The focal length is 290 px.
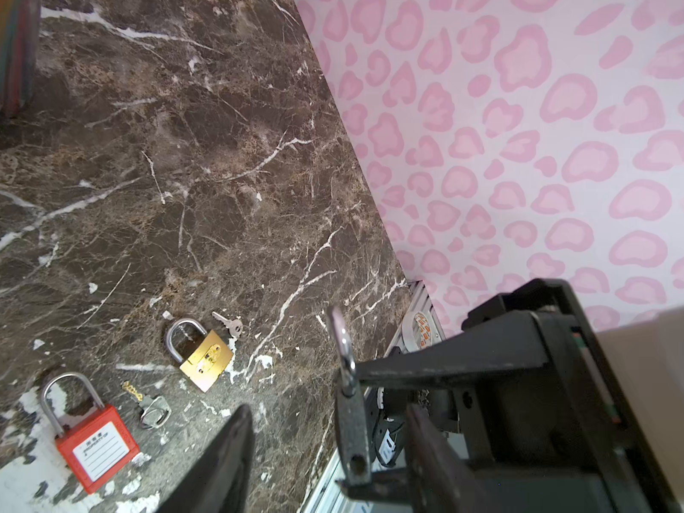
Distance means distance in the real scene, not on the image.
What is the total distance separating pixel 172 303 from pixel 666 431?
34.8 cm

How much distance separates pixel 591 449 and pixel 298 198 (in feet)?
1.395

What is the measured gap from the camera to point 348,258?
54.1cm

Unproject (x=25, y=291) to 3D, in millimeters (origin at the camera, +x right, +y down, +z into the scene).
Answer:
(-250, 26, 213)

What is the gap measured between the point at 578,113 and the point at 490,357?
56.8cm

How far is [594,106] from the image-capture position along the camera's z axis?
1.590ft

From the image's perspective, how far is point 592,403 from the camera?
0.107 metres

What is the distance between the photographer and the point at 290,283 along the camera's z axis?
1.387 feet

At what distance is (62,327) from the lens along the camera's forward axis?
0.740 ft

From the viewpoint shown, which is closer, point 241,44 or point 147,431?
point 147,431

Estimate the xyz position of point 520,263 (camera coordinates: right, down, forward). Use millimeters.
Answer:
(386, 14, 646)

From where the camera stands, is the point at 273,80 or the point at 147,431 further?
the point at 273,80

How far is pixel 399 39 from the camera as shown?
22.20 inches

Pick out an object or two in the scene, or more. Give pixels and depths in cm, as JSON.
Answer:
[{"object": "brass padlock", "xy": [204, 357], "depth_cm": 29.5}, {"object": "silver key", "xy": [152, 406], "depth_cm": 26.4}, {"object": "smaller key", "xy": [231, 326], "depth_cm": 34.0}, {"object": "red padlock", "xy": [94, 448], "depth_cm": 21.5}]

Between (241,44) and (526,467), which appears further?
(241,44)

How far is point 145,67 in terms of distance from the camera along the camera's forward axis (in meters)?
0.312

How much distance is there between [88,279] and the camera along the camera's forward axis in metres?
0.244

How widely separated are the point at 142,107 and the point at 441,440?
0.389 metres
